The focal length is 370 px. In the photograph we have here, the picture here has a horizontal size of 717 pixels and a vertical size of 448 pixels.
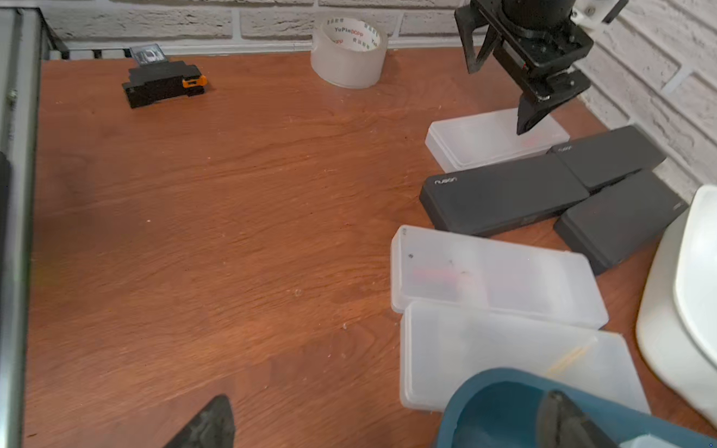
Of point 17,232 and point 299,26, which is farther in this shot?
point 299,26

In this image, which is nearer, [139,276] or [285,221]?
[139,276]

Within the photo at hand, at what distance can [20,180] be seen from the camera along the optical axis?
31.2cm

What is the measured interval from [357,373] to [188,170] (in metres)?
0.23

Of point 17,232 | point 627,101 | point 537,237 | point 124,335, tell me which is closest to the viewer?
point 124,335

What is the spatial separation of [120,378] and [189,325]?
46 millimetres

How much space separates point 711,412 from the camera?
0.28 metres

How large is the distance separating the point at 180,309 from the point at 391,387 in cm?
16.2

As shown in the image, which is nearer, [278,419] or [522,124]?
[278,419]

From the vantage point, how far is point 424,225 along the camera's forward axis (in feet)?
1.20

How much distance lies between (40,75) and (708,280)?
2.408 feet

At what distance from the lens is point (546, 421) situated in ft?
0.31

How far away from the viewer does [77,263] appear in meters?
0.29

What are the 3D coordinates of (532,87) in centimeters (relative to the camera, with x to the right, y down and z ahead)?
(15.6, -11.4, 30.7)

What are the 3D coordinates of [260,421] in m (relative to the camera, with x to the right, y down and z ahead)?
(-0.062, 0.118, 0.250)

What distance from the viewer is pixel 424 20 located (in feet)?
2.06

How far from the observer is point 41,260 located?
0.932 feet

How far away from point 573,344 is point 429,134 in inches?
9.91

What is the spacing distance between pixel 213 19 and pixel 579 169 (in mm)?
510

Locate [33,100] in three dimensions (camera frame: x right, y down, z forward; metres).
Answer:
(-0.299, -0.108, 0.364)

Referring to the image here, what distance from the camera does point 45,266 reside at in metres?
0.28

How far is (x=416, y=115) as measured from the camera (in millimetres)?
464

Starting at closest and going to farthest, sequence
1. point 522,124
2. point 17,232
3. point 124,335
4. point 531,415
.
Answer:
point 531,415 → point 124,335 → point 17,232 → point 522,124
